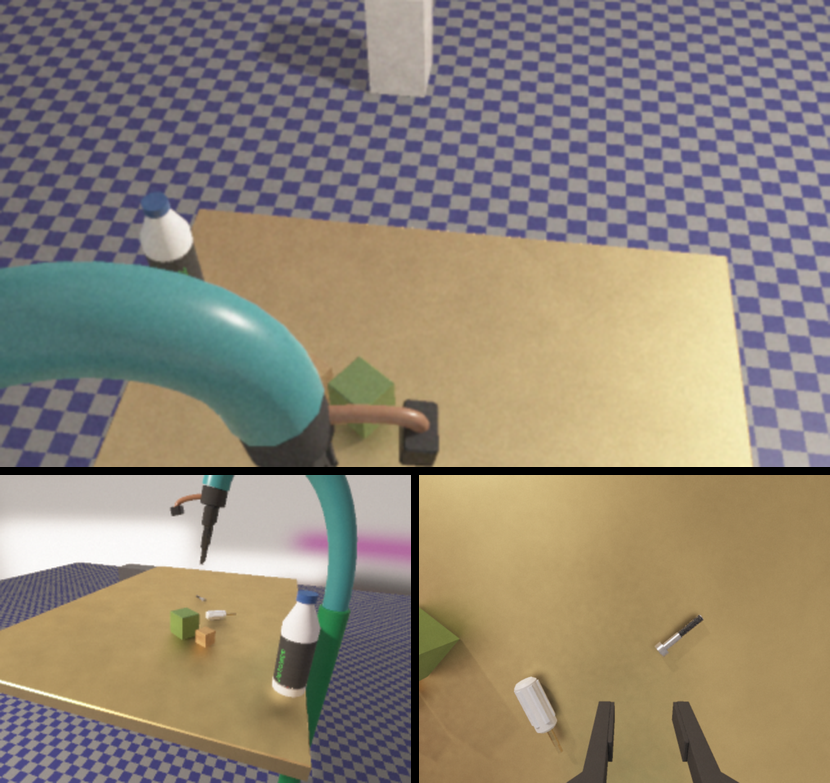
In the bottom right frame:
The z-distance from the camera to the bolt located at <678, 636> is 26.2 cm.
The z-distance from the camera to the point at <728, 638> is 27.7 cm.
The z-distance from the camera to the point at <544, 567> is 25.4 cm.
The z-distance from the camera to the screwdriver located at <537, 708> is 25.7 cm.
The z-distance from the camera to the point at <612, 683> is 28.0 cm.
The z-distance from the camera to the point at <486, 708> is 27.9 cm.
